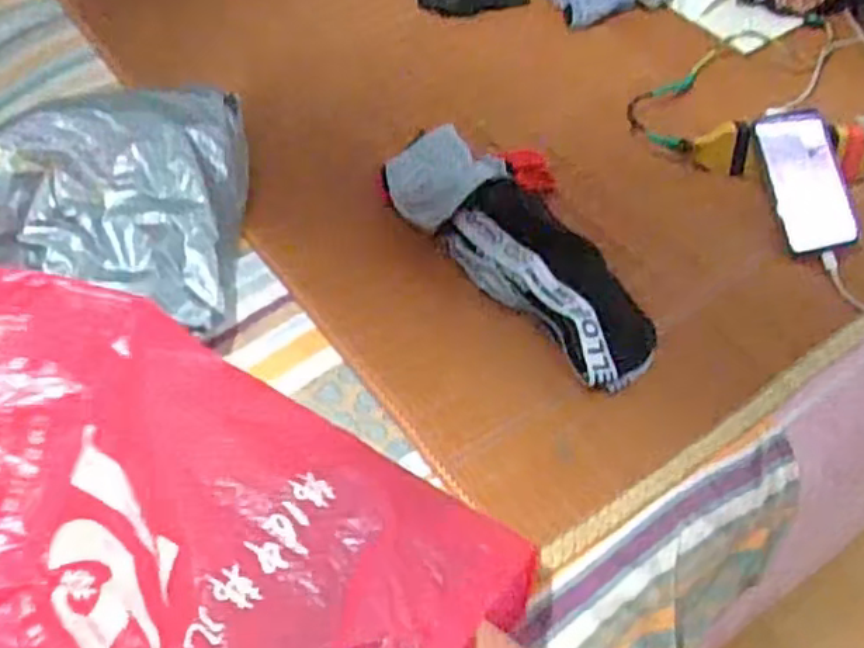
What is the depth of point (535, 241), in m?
0.85
